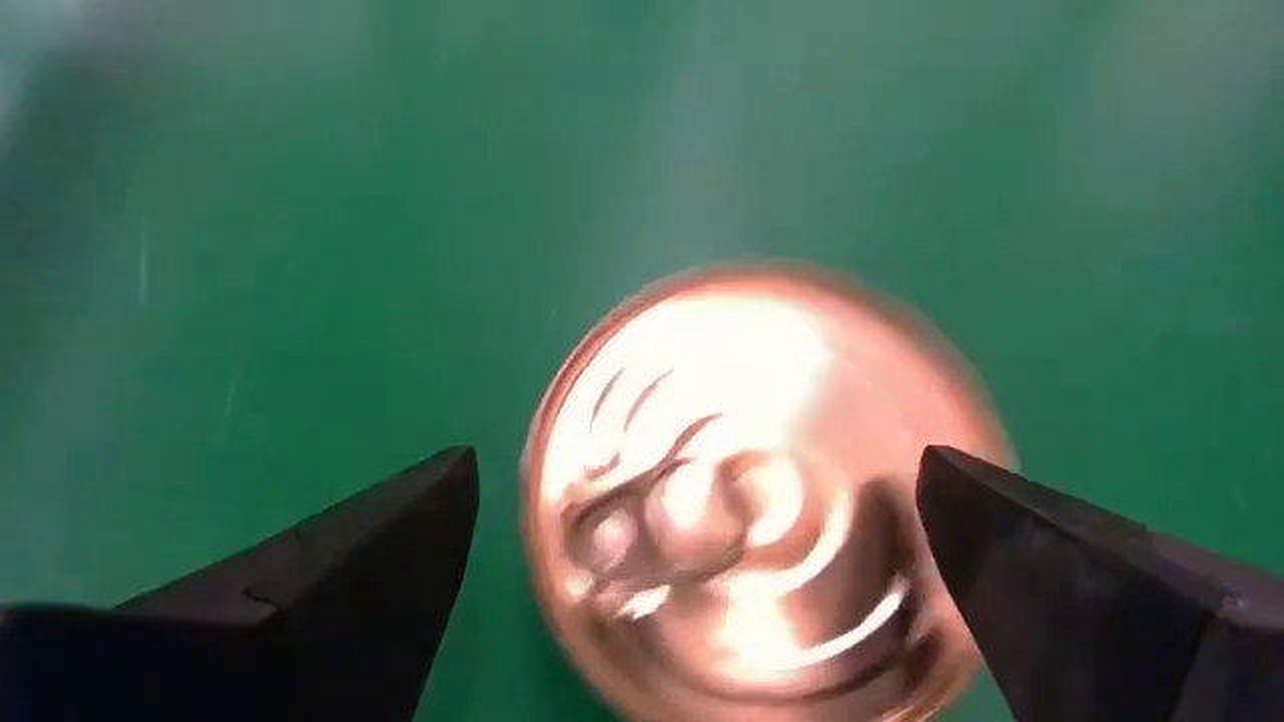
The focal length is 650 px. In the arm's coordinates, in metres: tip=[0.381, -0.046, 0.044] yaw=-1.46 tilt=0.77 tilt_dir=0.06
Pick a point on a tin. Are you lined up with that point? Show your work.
Tin: at (809, 632)
Spot straight below the gripper: (681, 531)
Error right in the picture ≈ 0.016 m
Error up in the picture ≈ -0.024 m
Picture right, in the arm's axes = (cos(yaw), sin(yaw)) = (cos(-1.46), sin(-1.46)) = (0.111, -0.994)
Picture up, in the arm's axes = (-sin(yaw), cos(yaw)) = (0.994, 0.111)
Move = error right × picture right + error up × picture up = 0.016 × (0.111, -0.994) + (-0.024) × (0.994, 0.111) = (-0.022, -0.019) m
Goal = tip + move = (0.381, -0.046) + (-0.022, -0.019) = (0.359, -0.065) m
Length of the move = √((-0.022)² + (-0.019)²) = 0.029 m
Lined up (within 0.02 m)? 0.029 ≥ 0.02, so no
